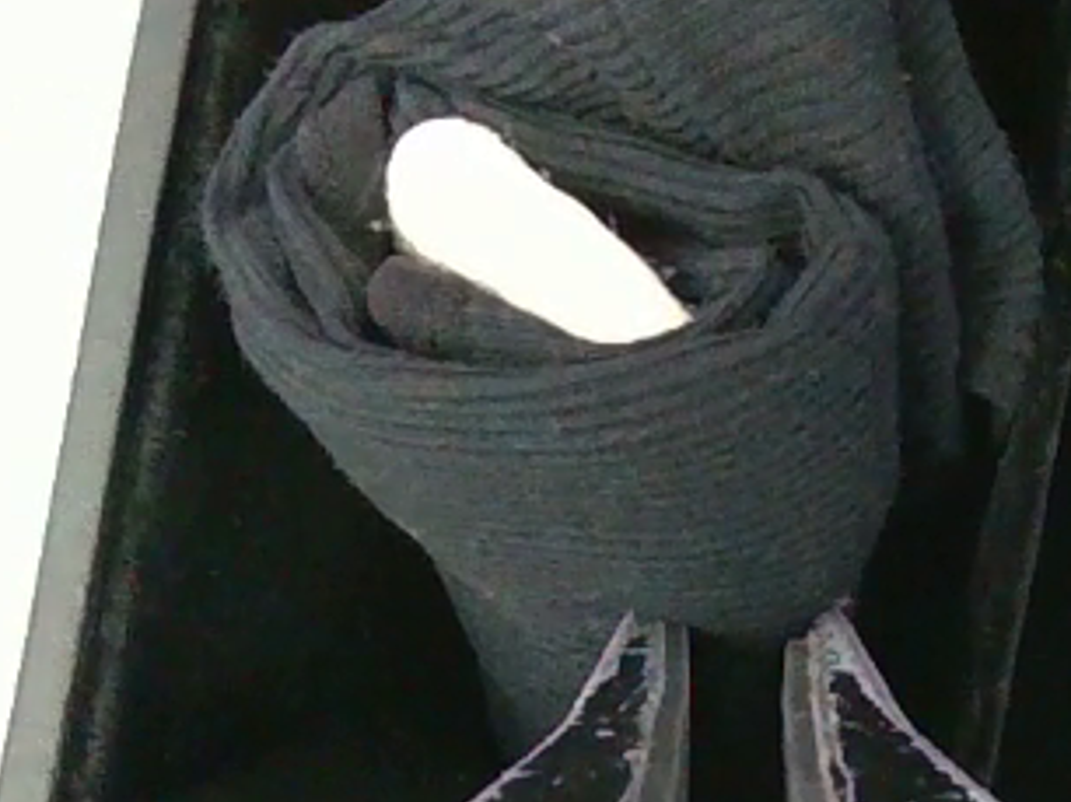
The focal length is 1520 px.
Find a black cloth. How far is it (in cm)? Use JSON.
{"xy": [708, 64], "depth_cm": 12.8}
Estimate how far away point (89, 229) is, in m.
0.218
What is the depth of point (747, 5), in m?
0.126
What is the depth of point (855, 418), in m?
0.134
